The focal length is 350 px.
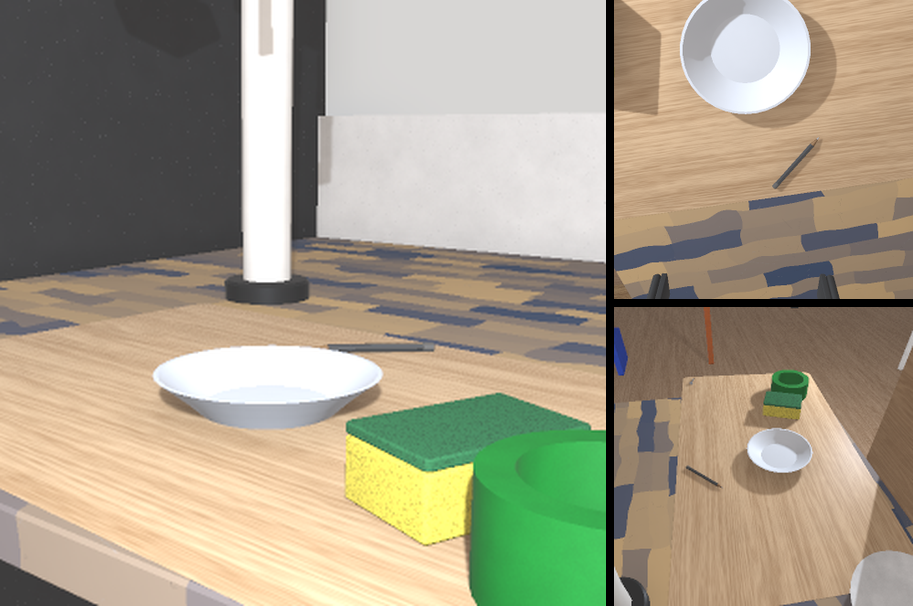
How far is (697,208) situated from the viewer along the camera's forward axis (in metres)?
0.516

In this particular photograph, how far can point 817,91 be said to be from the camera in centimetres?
43.2

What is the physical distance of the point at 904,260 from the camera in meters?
0.603

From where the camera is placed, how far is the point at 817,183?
1.660ft

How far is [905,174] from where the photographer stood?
0.509m

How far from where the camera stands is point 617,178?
0.478 metres
